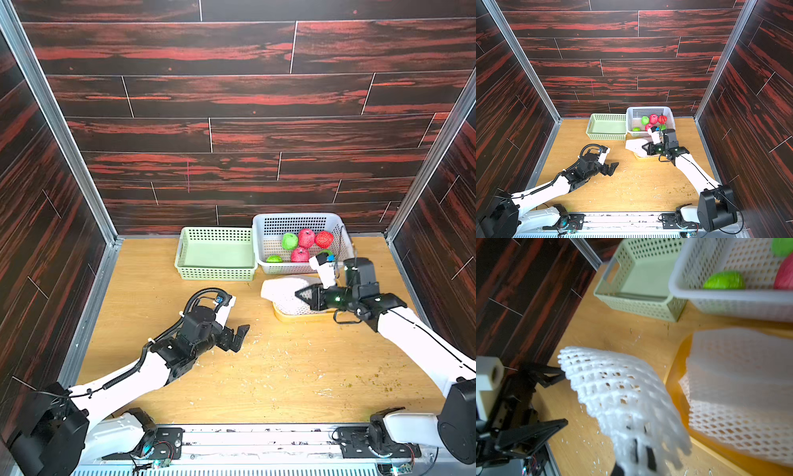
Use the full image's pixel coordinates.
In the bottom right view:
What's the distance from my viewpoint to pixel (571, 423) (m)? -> 0.416 meters
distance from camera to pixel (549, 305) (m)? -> 0.646 meters
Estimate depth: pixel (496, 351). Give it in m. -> 0.558 meters
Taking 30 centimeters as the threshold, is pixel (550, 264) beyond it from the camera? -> yes
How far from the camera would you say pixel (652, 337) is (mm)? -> 355 millimeters
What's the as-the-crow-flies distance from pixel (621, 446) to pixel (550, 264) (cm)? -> 78.8 centimeters
